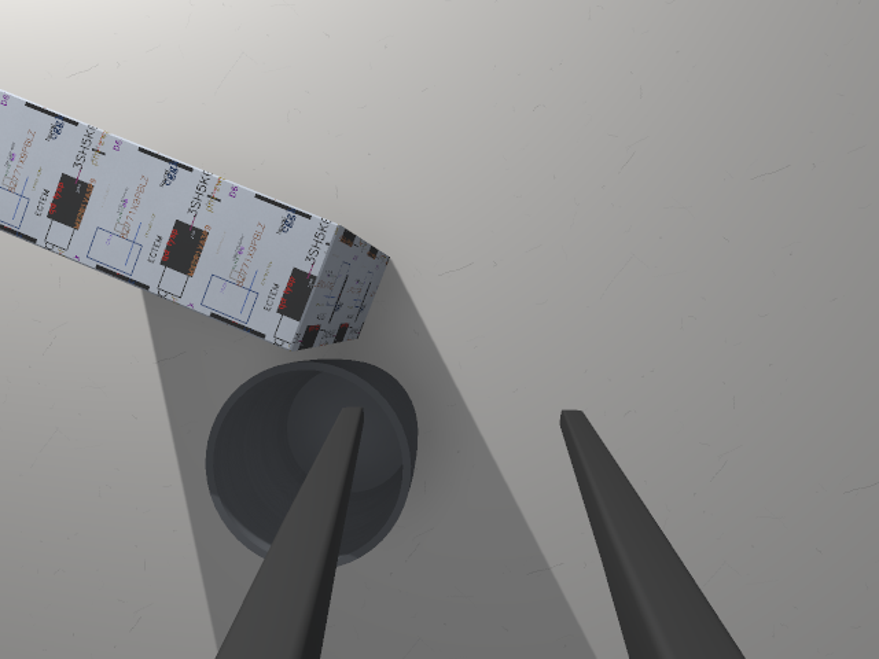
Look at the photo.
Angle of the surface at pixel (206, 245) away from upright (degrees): 90
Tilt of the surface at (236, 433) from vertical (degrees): 3
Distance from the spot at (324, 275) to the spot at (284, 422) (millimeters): 146
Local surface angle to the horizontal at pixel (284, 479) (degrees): 84
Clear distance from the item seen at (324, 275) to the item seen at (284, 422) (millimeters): 7
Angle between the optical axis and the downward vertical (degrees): 5
